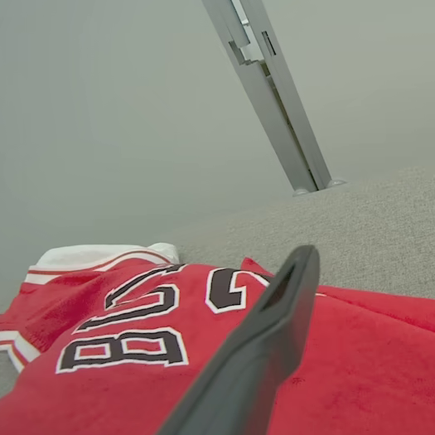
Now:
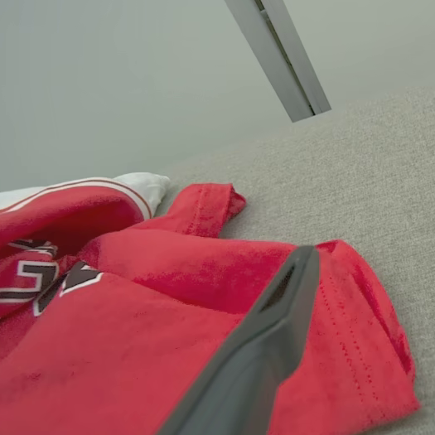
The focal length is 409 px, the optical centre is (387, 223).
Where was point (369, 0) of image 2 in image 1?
[373, 86]
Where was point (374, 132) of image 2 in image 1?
[369, 225]
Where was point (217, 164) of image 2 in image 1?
[219, 240]
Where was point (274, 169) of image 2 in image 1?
[274, 253]
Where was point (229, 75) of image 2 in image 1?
[236, 144]
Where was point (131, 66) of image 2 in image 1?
[144, 130]
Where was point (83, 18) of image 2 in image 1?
[104, 85]
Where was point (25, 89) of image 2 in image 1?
[39, 143]
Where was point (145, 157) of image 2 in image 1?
[147, 213]
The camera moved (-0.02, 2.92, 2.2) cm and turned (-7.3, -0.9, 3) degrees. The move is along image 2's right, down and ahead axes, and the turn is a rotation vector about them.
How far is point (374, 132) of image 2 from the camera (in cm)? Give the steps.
In image 1: (369, 225)
Lens distortion: small
Corrected for the turn = (369, 225) rotated by (7.3, 0.9, -3) degrees = (374, 173)
Shift in y = 173 - 132 = 41 px
Pixels from centre = 173 - 223 = -50 px
Depth = (focal length × move down - pixels from centre × move ahead) / shift = (409 × 2.92 - (-50) × 2.2) / 41 = (1194.28 - (-110)) / 41 = 1304.28 / 41 = 31.8 cm
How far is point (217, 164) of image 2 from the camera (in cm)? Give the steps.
In image 1: (219, 240)
Lens distortion: small
Corrected for the turn = (219, 240) rotated by (7.3, 0.9, -3) degrees = (226, 196)
Shift in y = 196 - 164 = 32 px
Pixels from centre = 196 - 223 = -27 px
Depth = (focal length × move down - pixels from centre × move ahead) / shift = (409 × 2.92 - (-27) × 2.2) / 32 = (1194.28 - (-59.4)) / 32 = 1253.68 / 32 = 39.2 cm
